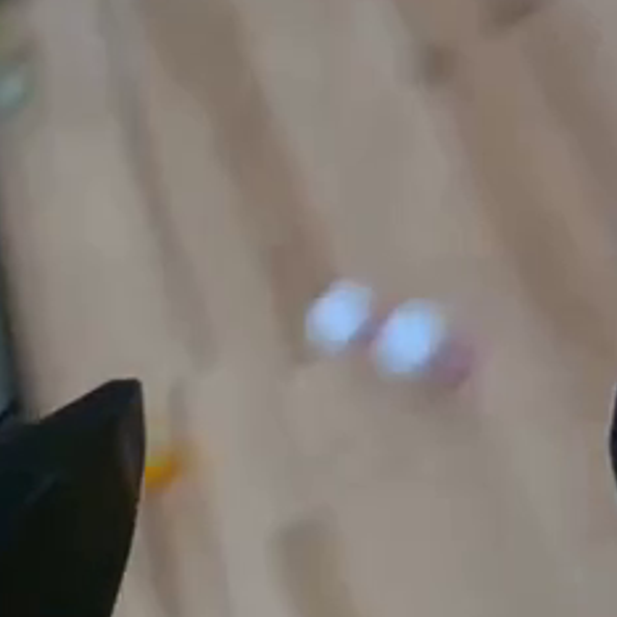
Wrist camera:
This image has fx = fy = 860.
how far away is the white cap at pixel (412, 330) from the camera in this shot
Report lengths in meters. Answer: 0.371 meters
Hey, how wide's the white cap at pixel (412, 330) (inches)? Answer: 1.1 inches
